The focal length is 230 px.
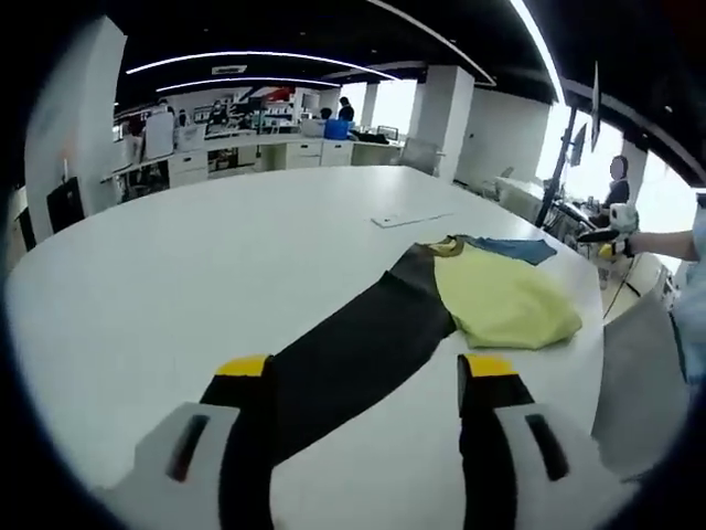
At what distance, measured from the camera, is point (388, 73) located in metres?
4.290

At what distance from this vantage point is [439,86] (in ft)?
10.815

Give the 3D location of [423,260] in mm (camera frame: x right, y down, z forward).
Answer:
(109, 0, 419)

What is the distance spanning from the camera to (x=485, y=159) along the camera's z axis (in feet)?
13.601

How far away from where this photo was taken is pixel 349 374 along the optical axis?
0.222 m

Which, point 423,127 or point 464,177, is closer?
point 423,127

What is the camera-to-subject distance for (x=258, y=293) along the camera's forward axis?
1.039ft

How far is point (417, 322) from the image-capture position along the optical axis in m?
0.298

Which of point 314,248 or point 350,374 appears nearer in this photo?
point 350,374

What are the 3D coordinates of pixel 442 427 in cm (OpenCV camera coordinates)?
(7.9, 16.7, 17.8)

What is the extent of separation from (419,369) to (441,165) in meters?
4.433

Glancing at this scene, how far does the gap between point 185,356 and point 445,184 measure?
113.0 cm

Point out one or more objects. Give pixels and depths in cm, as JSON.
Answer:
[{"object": "blue sleeve", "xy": [519, 248], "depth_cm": 54.1}, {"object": "thin pale strip", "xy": [410, 219], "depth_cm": 58.9}, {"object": "dark grey sleeve", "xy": [353, 353], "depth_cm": 24.6}, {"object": "round white worktop", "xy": [164, 276], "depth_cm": 30.2}]

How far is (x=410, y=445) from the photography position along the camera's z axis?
0.162 meters

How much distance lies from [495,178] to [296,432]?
2792mm

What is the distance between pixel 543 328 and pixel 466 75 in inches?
191.02

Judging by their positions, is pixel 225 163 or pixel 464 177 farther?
pixel 464 177

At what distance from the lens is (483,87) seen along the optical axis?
3527 millimetres
